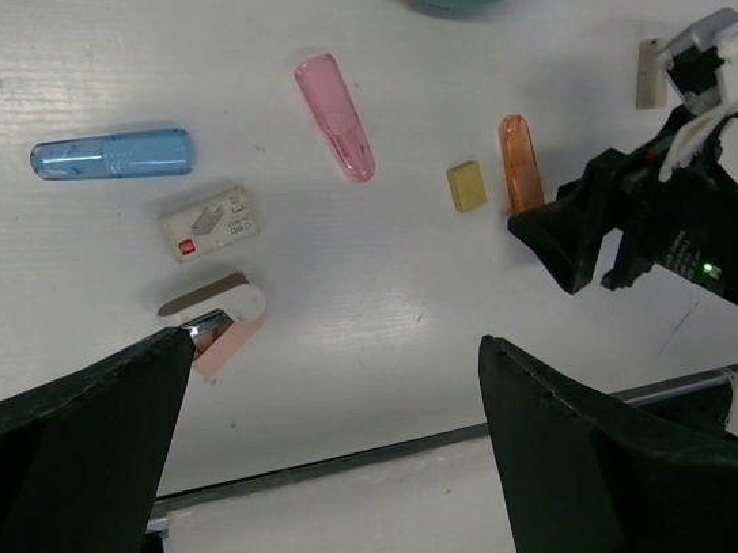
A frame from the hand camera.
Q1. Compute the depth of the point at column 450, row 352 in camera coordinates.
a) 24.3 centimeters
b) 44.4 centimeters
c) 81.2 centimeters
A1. b) 44.4 centimeters

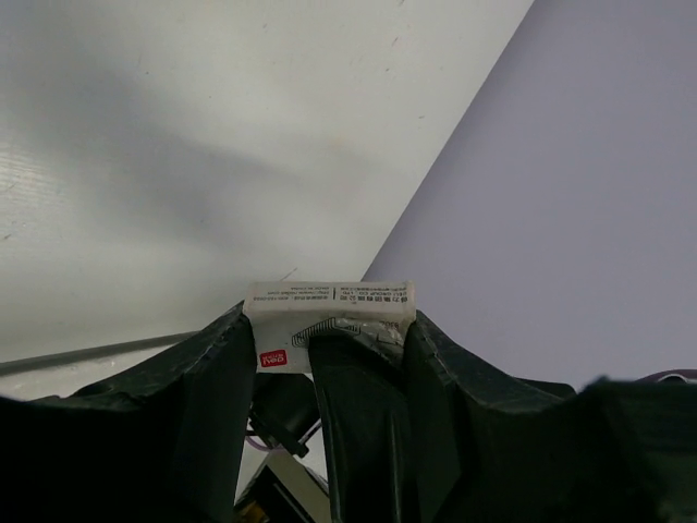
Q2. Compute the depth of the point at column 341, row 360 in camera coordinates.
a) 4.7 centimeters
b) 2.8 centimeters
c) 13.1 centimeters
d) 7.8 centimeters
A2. c) 13.1 centimeters

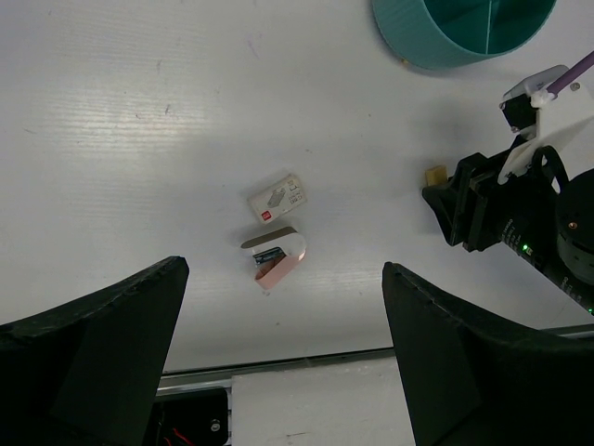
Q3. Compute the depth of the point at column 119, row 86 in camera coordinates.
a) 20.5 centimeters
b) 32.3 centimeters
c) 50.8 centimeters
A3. b) 32.3 centimeters

